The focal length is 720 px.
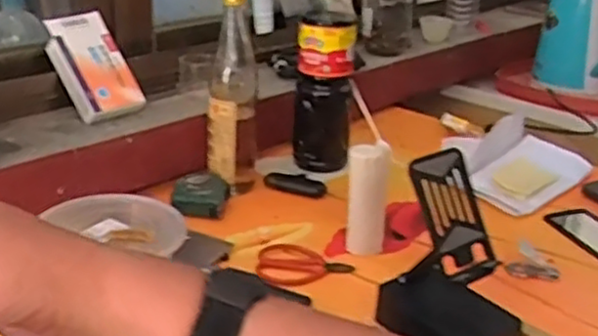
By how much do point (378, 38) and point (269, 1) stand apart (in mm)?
220

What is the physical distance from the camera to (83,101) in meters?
0.862

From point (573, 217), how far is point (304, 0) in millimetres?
573

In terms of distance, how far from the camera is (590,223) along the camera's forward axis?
0.897 m

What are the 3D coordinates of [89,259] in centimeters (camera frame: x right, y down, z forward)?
(-9.4, 4.1, 32.2)

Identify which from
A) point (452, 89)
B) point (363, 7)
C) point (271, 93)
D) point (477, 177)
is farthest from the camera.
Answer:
point (452, 89)

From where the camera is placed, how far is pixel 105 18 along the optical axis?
954 millimetres

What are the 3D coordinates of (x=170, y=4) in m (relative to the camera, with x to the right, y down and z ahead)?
(-0.268, -0.341, 1.489)

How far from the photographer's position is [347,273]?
782 mm

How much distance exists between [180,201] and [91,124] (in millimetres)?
144

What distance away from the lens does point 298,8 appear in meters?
1.207

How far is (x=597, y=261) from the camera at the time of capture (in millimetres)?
806

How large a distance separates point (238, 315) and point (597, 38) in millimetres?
1264

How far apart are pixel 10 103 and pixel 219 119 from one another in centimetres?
26.0

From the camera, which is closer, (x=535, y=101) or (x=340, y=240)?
(x=340, y=240)

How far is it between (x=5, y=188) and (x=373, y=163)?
393 mm

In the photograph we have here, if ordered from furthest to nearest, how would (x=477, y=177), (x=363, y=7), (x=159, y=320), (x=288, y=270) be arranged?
(x=363, y=7)
(x=477, y=177)
(x=288, y=270)
(x=159, y=320)

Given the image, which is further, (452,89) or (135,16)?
(452,89)

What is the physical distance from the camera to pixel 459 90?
1491 mm

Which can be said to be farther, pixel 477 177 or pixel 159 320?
pixel 477 177

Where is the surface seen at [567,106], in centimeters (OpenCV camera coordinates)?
(47.5, -10.8, 128.8)

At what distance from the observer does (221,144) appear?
904 mm

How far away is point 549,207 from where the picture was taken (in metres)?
0.944
